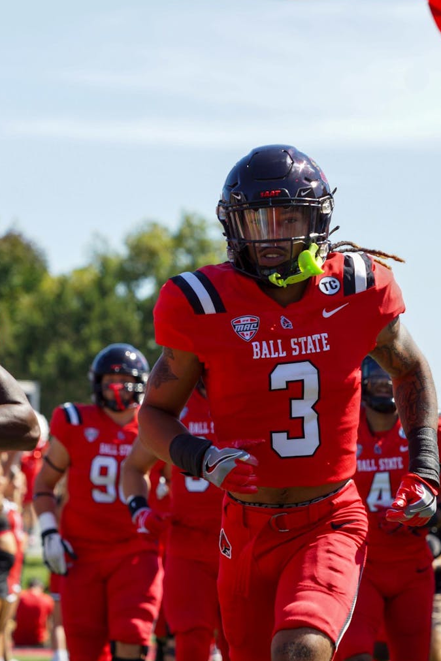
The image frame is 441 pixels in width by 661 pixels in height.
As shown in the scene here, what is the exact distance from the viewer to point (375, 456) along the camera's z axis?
15.0 m

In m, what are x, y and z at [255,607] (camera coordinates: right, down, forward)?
(0.13, 0.99, 9.83)

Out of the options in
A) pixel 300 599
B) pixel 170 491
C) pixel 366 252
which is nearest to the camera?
pixel 300 599

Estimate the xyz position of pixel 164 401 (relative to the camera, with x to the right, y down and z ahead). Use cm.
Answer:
(-21, 27, 1027)

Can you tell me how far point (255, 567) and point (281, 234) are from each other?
4.03 feet

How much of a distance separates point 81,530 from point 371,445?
2266mm

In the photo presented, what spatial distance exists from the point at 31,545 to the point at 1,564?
122 feet

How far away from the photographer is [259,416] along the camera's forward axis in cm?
983

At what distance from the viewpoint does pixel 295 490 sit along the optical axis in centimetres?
981

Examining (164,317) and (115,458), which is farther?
(115,458)

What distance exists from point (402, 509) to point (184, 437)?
0.84 m

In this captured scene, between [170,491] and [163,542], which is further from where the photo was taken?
[163,542]

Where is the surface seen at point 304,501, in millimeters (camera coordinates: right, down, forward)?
(301, 610, 9794)

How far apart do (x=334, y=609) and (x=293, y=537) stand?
1.78 feet

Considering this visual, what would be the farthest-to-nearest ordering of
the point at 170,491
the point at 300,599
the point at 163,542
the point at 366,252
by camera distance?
1. the point at 163,542
2. the point at 170,491
3. the point at 366,252
4. the point at 300,599

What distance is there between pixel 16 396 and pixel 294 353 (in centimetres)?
207

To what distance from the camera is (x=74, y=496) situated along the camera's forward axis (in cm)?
1664

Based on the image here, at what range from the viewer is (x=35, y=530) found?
2367 inches

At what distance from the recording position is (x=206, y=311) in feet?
32.4

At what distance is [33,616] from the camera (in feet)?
105

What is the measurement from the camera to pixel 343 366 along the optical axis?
391 inches

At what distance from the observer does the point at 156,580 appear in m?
16.1
